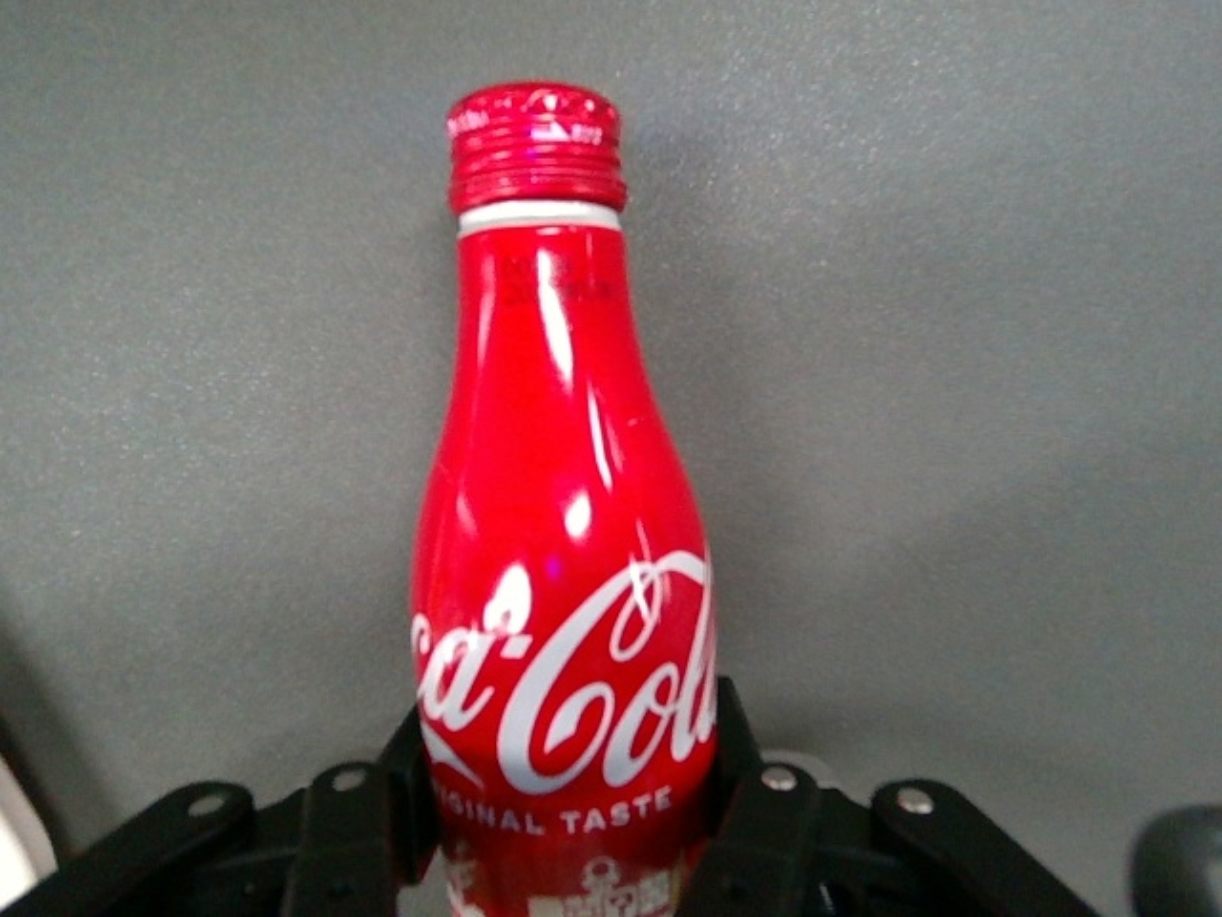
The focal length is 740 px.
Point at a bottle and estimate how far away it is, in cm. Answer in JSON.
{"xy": [562, 591], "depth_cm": 10.2}
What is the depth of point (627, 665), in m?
0.105
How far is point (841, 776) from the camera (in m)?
0.161
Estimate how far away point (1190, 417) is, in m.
0.152
